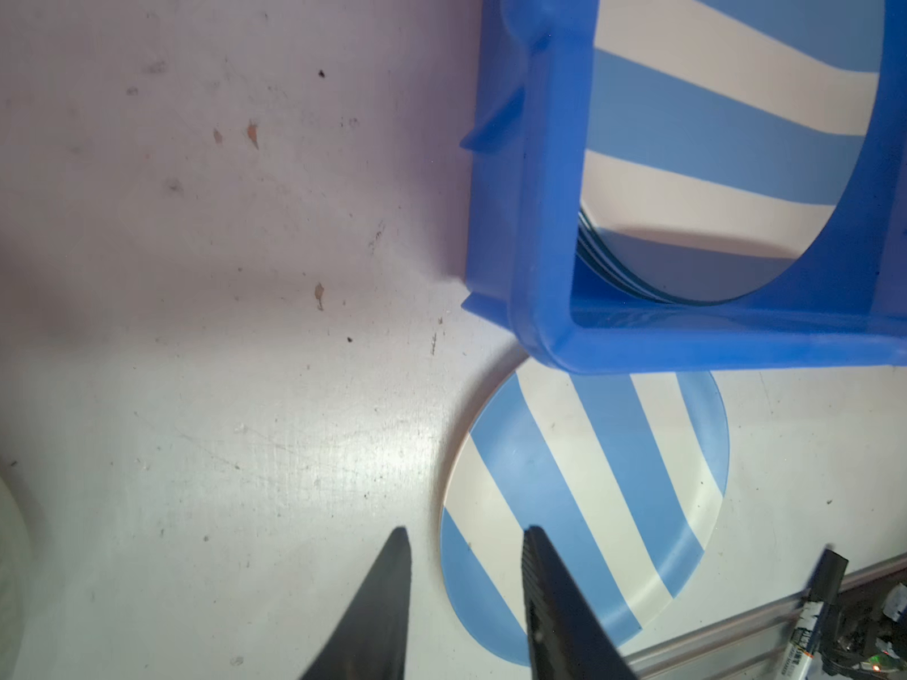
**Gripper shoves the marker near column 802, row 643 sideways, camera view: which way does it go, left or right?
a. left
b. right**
b. right

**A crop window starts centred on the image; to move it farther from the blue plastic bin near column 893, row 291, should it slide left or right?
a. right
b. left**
b. left

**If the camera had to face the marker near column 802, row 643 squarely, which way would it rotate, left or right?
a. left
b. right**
b. right

